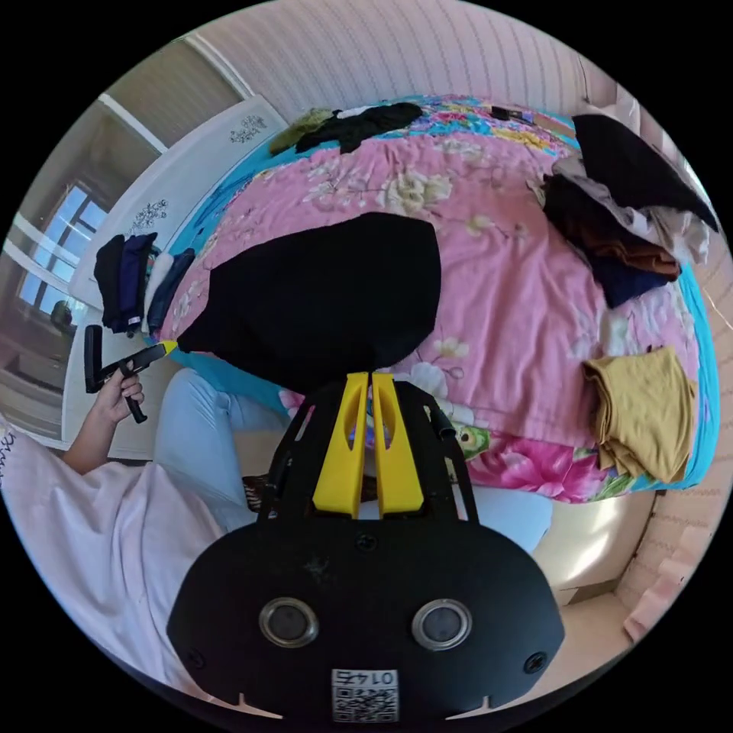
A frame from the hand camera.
### Estimate how far the surface at (427, 358) lies from the surface at (548, 406) in the physical scene. Give it in millimeters.
Somewhere around 173 mm.

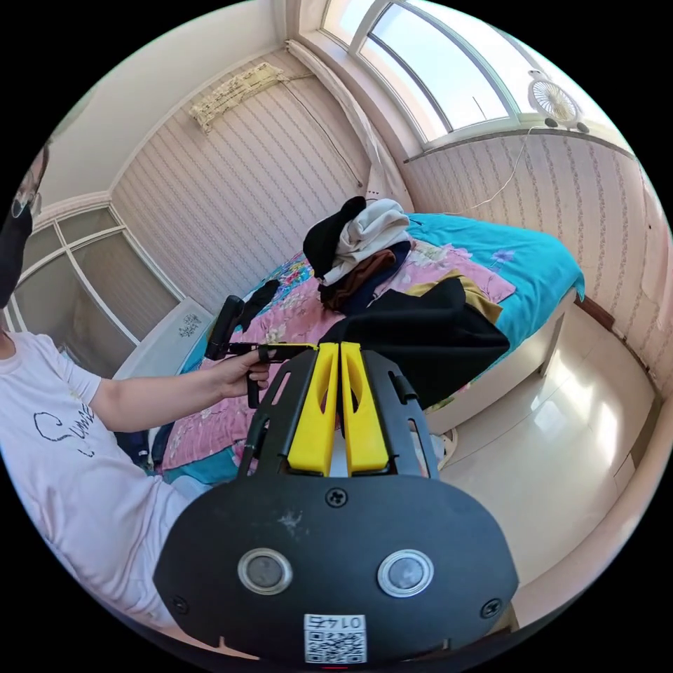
### Estimate how far the surface at (232, 404) lies from the surface at (315, 448) in the physical scene. Give it in millimeters.
Somewhere around 873 mm.

